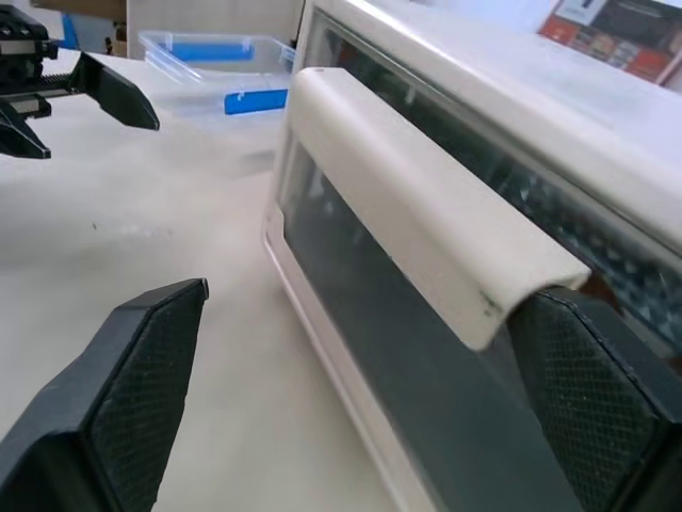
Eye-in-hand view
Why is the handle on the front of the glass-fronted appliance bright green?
The handle is not bright green; it is cream-coloured.
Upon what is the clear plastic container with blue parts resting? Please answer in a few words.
On the white tabletop.
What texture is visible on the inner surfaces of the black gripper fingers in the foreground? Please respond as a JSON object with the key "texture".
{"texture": "fine grid-like mesh"}
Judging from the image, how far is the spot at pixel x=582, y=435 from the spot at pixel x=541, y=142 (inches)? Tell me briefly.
Around 3.1 inches, point to point.
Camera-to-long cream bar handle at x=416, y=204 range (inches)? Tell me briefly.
Roughly 4.3 inches.
